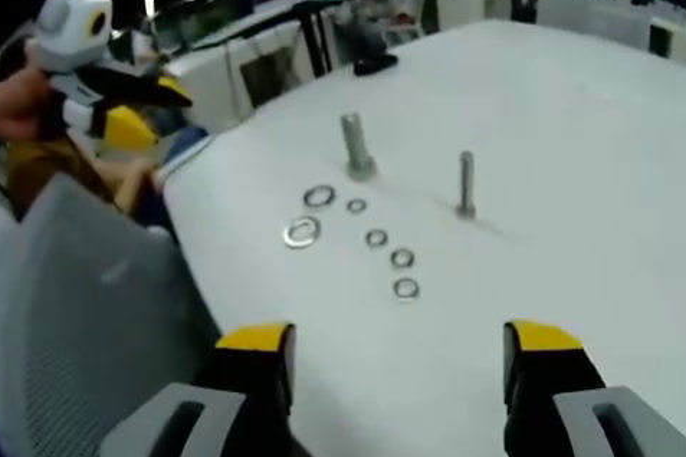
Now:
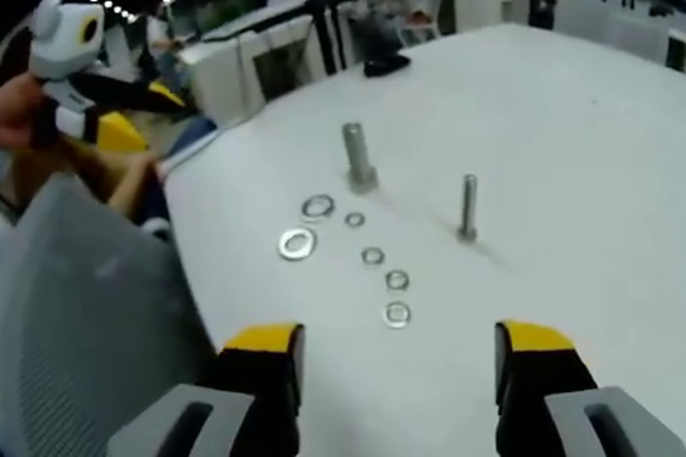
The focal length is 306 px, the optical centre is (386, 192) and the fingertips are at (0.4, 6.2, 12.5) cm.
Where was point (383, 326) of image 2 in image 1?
[392, 303]
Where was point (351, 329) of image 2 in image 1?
[358, 312]
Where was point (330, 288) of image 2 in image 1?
[336, 271]
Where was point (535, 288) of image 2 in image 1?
[536, 259]
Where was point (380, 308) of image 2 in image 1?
[388, 285]
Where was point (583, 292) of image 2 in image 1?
[581, 263]
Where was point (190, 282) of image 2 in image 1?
[195, 276]
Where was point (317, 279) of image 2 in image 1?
[322, 264]
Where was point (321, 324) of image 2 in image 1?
[327, 309]
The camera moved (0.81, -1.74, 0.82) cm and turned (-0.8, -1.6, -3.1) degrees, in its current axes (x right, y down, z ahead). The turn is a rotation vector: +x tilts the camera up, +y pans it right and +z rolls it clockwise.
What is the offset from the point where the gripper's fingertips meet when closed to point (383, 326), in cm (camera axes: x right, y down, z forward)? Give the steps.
Same point in image 1: (392, 303)
Lens distortion: too large to triangulate
Estimated depth ≈ 19.2 cm
Right of the camera ≈ -0.3 cm
Down from the camera ≈ 9.0 cm
From the fingertips = (right, down, depth) − fingertips = (-0.3, 9.0, 19.2) − (0.4, 6.2, 12.5) = (-0.7, 2.8, 6.7) cm
Between the fingers? no
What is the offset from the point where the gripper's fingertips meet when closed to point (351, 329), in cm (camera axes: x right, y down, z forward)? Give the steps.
Same point in image 1: (358, 312)
Lens distortion: too large to triangulate
Estimated depth ≈ 19.3 cm
Right of the camera ≈ -2.4 cm
Down from the camera ≈ 9.4 cm
From the fingertips = (right, down, depth) − fingertips = (-2.4, 9.4, 19.3) − (0.4, 6.2, 12.5) = (-2.8, 3.2, 6.8) cm
Between the fingers? no
